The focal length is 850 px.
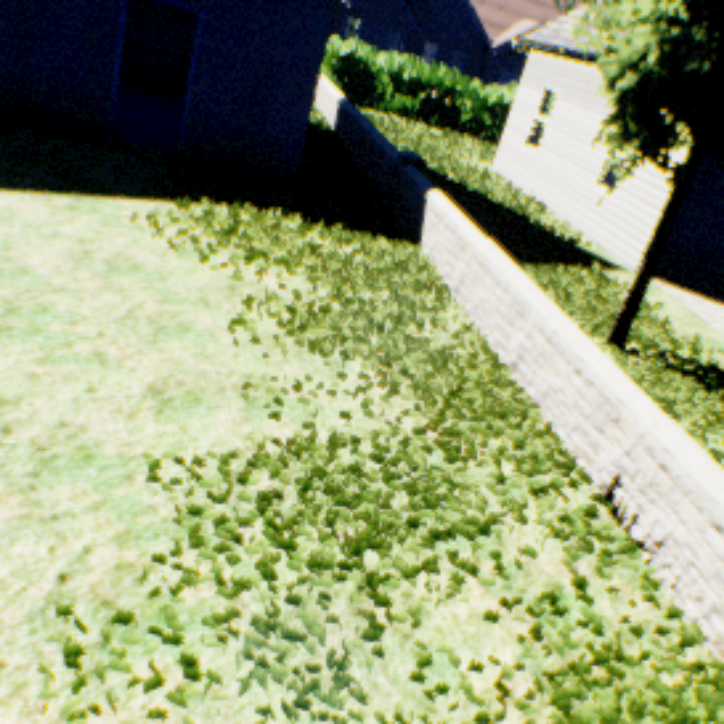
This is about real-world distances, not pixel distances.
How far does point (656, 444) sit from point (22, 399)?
451cm

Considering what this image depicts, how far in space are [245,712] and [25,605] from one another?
1.19m

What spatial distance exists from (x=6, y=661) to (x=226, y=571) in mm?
1323

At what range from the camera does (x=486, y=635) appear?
471 centimetres

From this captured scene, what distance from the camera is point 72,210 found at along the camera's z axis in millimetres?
10283

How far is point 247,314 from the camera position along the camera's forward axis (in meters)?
8.55

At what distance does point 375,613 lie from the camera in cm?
453

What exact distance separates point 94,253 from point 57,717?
644 cm

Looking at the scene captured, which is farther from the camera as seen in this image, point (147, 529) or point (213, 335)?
point (213, 335)

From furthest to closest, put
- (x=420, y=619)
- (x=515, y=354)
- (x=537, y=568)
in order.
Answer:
(x=515, y=354) > (x=537, y=568) > (x=420, y=619)

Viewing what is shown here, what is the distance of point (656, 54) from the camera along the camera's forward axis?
10.1 meters

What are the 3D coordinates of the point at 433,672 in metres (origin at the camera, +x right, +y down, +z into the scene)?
(0.38, 1.65, 4.28)

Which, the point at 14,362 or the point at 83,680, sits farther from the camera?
the point at 14,362

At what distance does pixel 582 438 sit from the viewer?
7329 millimetres

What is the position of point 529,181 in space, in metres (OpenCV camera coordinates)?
(4.37, -4.54, 23.23)

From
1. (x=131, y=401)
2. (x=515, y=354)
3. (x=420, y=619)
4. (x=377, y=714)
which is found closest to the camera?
(x=377, y=714)

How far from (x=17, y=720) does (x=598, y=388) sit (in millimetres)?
5376

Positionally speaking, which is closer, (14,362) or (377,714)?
(377,714)

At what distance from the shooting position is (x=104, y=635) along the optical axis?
152 inches

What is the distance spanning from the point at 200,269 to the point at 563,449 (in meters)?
4.49

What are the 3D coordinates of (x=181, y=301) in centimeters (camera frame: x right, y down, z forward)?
(-177, -54, 847)

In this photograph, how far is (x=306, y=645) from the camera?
165 inches

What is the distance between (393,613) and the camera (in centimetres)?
466
